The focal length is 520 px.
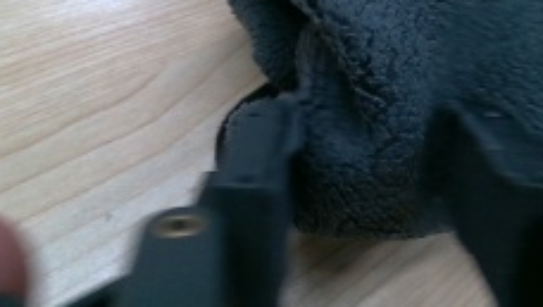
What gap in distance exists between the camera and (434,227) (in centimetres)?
9.9

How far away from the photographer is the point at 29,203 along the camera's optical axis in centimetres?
12.5

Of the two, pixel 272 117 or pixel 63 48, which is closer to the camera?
pixel 272 117

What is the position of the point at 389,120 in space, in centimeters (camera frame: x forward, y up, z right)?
(8.8, 0.6, 2.1)

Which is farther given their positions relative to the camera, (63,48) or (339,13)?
(63,48)

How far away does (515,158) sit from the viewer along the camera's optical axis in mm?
74

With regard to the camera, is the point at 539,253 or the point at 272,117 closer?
the point at 539,253

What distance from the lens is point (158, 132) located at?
13.6cm

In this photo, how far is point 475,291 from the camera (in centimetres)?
11.9

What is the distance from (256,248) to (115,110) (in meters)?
0.079

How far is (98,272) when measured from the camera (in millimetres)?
118

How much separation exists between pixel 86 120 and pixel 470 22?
96mm

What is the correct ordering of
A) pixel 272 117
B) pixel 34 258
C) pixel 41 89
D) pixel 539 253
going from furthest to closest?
pixel 41 89
pixel 34 258
pixel 272 117
pixel 539 253

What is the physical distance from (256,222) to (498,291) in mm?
38

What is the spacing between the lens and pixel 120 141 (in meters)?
0.134

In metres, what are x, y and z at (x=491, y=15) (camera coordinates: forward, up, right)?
(0.091, 0.025, 0.041)

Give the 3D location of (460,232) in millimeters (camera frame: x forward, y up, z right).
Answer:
(88, -14, 33)

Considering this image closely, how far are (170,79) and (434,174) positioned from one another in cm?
8.1

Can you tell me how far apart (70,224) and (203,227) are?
6.4 centimetres

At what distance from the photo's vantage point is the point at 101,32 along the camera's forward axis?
150mm

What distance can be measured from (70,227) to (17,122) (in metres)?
0.033

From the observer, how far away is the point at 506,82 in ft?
0.301

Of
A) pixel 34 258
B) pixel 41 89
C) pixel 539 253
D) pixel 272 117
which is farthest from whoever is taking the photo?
pixel 41 89
